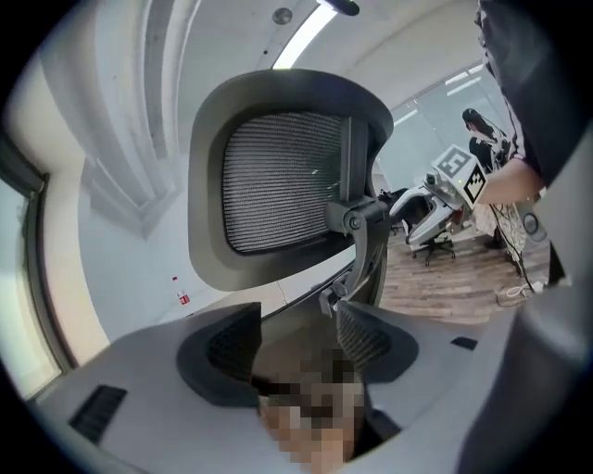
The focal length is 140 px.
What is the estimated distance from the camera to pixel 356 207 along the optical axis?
13.2cm

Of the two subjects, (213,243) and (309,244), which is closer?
(213,243)

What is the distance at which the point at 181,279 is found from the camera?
108.4 cm

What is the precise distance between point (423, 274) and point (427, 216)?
6.117ft

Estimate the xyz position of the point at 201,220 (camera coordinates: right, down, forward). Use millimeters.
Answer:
(-86, -14, 109)

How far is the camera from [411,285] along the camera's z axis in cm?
133.2

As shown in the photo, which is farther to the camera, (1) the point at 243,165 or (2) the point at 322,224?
(2) the point at 322,224

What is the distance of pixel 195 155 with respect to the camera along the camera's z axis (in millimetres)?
89

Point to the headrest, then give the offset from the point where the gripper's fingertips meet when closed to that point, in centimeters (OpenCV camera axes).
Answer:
(277,180), offset (-2.8, -10.7, 2.0)

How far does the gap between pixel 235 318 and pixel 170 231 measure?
162.6cm

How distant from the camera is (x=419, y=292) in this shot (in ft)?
3.823

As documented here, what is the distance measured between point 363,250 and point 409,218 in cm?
22.1

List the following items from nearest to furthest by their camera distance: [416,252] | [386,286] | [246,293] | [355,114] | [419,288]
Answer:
[355,114], [246,293], [419,288], [386,286], [416,252]

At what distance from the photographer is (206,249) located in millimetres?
114

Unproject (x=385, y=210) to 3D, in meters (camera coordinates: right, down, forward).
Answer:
(0.099, -0.029, 0.143)

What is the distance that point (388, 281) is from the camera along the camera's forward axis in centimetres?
164.3

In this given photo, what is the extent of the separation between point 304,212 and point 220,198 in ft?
0.273

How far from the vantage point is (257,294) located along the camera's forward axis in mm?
1041
